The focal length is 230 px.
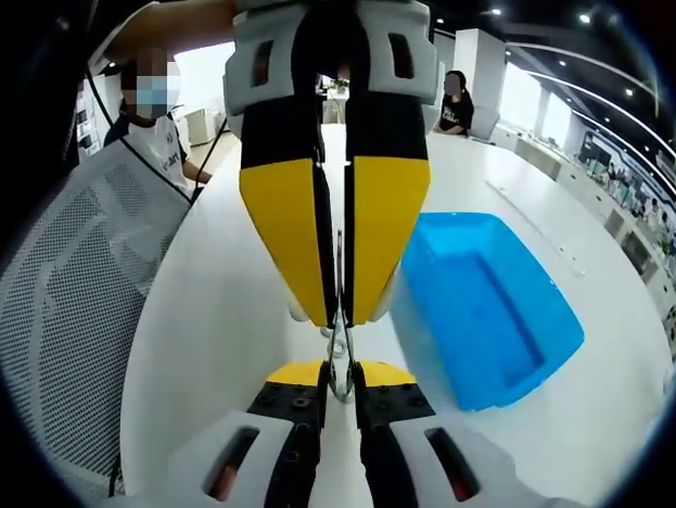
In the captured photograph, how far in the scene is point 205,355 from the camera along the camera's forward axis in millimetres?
141

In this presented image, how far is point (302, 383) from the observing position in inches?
3.11

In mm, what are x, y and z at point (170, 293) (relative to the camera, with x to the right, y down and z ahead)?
(-165, 38, 180)

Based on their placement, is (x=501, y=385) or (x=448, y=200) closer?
(x=501, y=385)

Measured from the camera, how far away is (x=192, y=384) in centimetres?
12.2

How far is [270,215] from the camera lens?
57mm

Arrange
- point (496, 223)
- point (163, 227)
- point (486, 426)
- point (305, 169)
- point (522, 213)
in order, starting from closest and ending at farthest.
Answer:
point (305, 169) < point (486, 426) < point (496, 223) < point (163, 227) < point (522, 213)

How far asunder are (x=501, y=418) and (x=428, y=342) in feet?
0.303

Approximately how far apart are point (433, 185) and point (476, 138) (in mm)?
2100

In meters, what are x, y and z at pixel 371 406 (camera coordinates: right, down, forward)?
(0.011, 0.052, 0.066)

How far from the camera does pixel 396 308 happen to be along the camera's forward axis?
182 millimetres

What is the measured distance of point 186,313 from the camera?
0.546 feet

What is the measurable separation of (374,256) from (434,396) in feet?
0.432

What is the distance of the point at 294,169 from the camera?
0.179ft

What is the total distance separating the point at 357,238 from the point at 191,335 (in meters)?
0.171

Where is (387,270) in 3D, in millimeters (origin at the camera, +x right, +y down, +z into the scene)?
(13, 4, 59)

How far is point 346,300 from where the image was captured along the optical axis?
0.212 feet

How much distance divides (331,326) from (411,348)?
117 mm

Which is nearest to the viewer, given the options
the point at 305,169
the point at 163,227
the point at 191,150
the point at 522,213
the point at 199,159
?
the point at 305,169

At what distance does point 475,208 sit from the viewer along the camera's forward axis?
0.317 metres

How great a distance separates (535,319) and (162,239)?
433mm

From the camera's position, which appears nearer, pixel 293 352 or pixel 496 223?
pixel 293 352

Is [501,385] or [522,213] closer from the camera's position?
[501,385]
